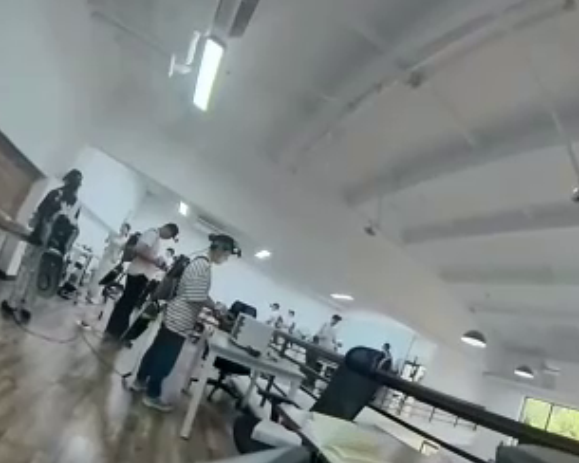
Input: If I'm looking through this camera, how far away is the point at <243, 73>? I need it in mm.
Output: 3593 mm or so.
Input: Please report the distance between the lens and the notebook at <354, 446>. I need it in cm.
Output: I'd say 75.0 cm.
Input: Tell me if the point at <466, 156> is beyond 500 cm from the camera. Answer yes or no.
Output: no
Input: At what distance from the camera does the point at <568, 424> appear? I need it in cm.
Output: That's 286.9 cm.
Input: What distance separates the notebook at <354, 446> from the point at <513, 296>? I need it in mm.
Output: It comes to 5463 mm.
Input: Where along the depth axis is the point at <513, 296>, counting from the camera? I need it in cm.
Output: Around 433.0 cm.
